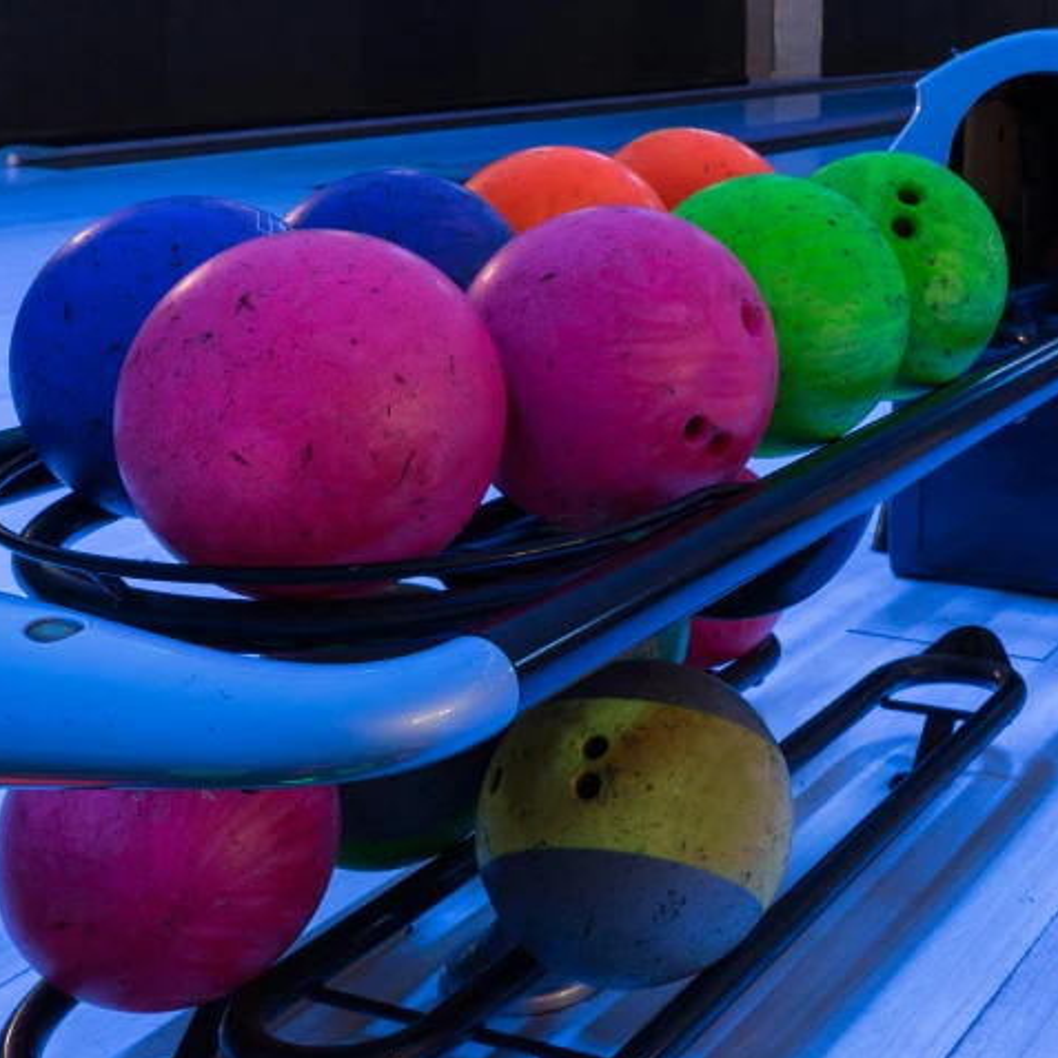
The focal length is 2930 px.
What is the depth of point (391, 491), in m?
1.887
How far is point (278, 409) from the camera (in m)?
1.859
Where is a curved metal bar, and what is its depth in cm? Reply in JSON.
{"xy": [894, 464], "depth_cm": 210.7}
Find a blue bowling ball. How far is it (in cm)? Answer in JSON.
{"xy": [105, 327], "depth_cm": 204.4}
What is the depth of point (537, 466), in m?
2.058
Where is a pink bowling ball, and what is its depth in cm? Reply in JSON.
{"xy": [311, 404], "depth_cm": 186.1}
